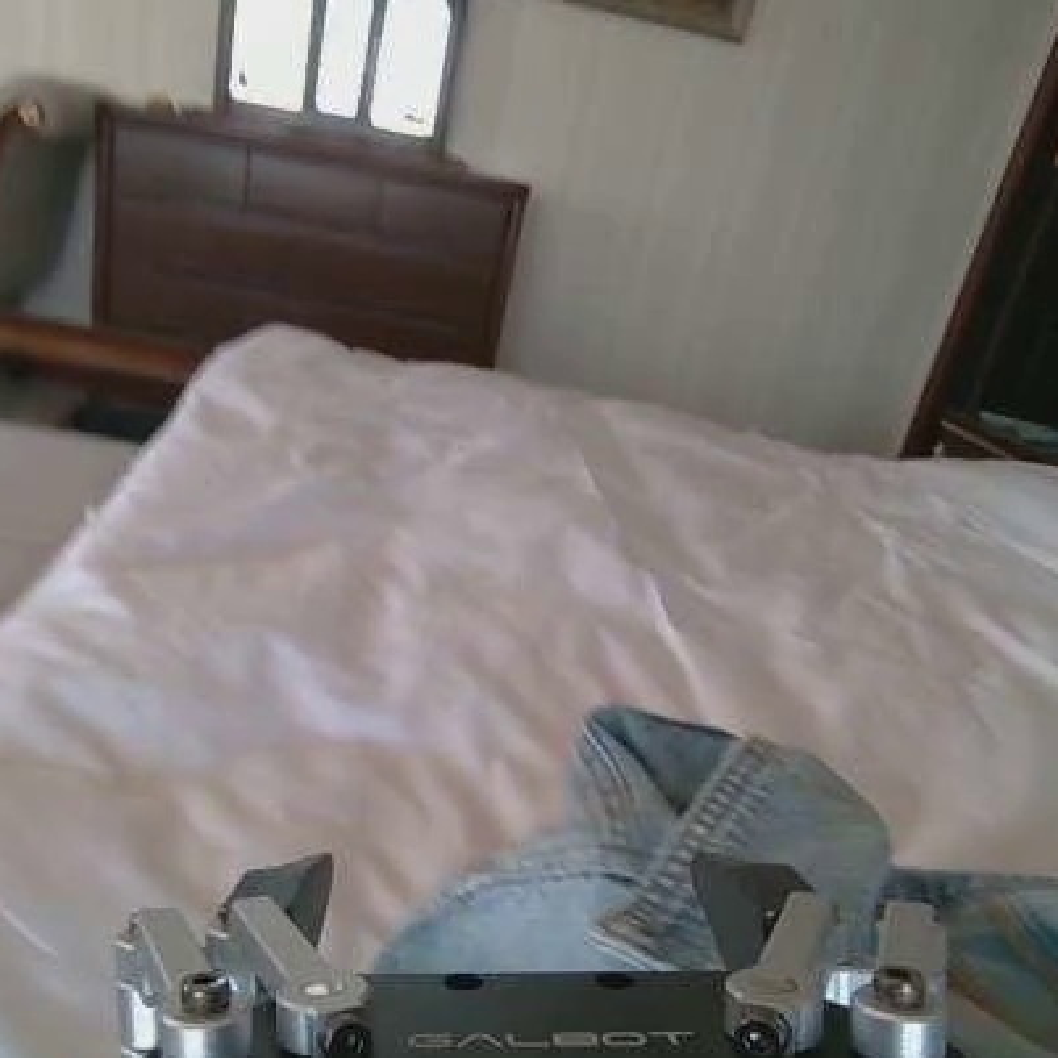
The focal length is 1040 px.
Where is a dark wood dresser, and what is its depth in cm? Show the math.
Location: (232, 225)
Edges: (98, 210), (509, 290)
Apparent size = √((509 - 98)² + (290 - 210)²) = 419 px
Physical size ≈ 113.7 cm
Distance = focal length × physical size / apparent size = 1040 × 113.7 / 419 = 282.2 cm
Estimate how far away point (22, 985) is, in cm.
35.2
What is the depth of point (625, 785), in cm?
36.5
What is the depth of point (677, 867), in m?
0.296
